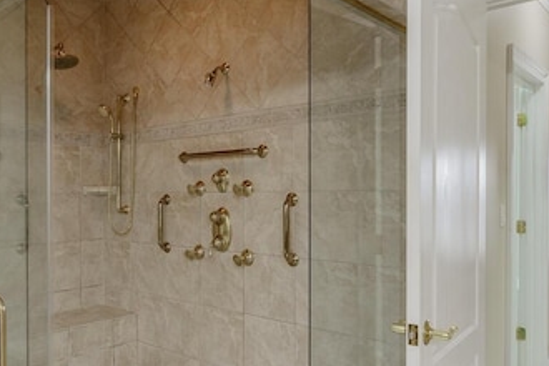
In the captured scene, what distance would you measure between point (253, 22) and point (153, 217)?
1.39 m

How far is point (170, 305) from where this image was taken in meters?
3.26

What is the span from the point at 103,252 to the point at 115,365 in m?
0.85

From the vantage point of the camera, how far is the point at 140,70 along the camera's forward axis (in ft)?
11.5

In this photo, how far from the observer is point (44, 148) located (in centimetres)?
163

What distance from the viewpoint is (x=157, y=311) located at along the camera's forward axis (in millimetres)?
3319

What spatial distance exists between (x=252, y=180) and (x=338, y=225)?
1095 mm

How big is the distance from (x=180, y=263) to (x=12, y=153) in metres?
2.01

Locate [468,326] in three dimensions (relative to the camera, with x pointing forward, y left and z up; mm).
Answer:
(1943, -683, -525)

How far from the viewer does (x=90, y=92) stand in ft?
12.1

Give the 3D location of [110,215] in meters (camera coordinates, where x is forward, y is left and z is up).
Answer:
(3.63, 1.22, -0.24)

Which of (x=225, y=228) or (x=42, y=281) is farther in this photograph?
(x=225, y=228)

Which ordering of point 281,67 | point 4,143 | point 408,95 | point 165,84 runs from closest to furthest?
point 4,143
point 408,95
point 281,67
point 165,84

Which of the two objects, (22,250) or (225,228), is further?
(225,228)

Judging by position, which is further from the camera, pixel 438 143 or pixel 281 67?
pixel 281 67

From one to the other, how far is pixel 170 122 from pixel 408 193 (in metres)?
2.10

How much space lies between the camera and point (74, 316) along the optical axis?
10.8ft

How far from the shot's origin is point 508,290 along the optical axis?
309cm

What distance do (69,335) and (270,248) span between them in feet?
4.68

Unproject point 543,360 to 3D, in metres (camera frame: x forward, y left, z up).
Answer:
(3.87, -1.86, -1.26)

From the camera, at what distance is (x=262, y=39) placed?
2.89 metres

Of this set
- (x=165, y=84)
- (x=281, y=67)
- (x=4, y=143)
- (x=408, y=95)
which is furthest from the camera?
(x=165, y=84)

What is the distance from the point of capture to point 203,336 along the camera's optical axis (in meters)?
3.07
